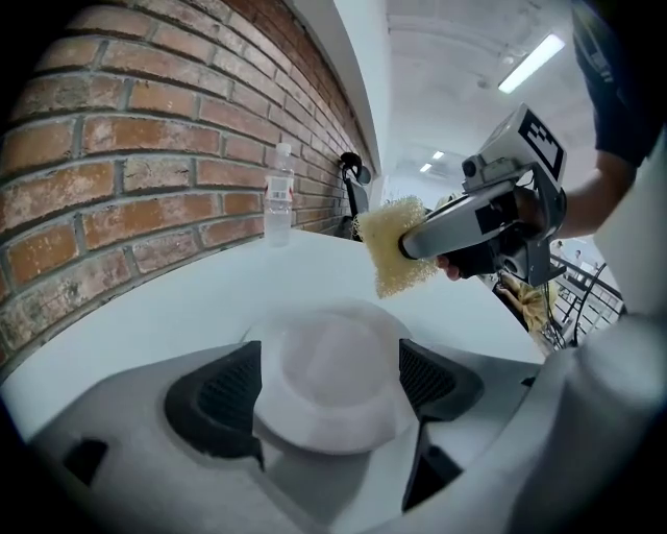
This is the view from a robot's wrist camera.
Which is farther from the spot the photo was taken from, the sponge seen at x=396, y=249 or the plate seen at x=327, y=381?
=> the sponge
In this picture, how far from the camera is the spot at pixel x=305, y=309?
=> 17.7 centimeters
Give the depth of the spot at pixel x=344, y=370 relative to the camera.
=> 11.3 centimeters
Out of the spot at pixel x=424, y=243 and the spot at pixel x=403, y=172, which one is the farther away?
=> the spot at pixel x=403, y=172
Please tell me the depth of the spot at pixel x=252, y=311 as seen from the camera.
=> 16.2 centimeters
